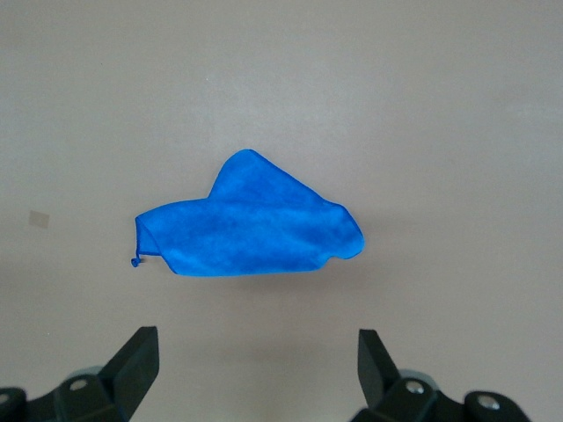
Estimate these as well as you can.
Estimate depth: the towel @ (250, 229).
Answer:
21.1 inches
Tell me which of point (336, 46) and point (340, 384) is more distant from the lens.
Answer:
point (340, 384)
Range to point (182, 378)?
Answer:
22.8 inches
